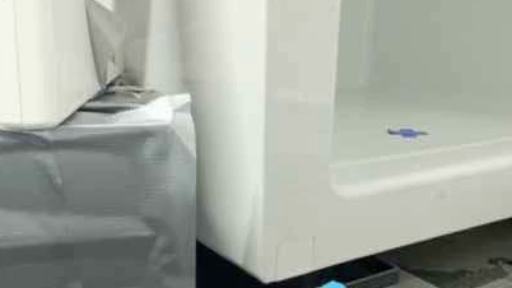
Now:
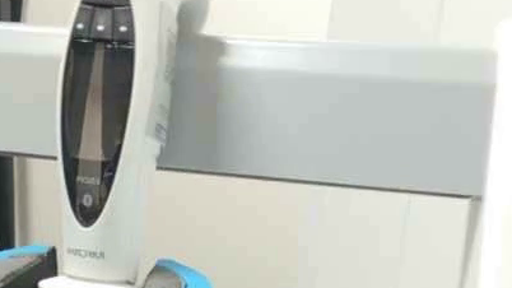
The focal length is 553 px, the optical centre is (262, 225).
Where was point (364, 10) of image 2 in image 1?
out of view
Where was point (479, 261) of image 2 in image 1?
out of view
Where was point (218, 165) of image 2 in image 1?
out of view
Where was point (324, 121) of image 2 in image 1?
out of view
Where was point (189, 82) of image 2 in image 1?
out of view
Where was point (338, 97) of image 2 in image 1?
out of view
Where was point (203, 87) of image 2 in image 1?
out of view
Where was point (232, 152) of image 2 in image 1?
out of view
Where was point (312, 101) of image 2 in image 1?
out of view
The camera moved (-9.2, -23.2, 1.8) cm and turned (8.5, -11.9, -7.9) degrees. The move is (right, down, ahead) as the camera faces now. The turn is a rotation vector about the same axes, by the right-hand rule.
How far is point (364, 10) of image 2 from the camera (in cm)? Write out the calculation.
In image 1: out of view, so can't triangulate
Depth by eye ≈ 38.0 cm
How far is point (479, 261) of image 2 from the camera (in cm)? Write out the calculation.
In image 1: out of view, so can't triangulate
Depth by eye ≈ 18.4 cm
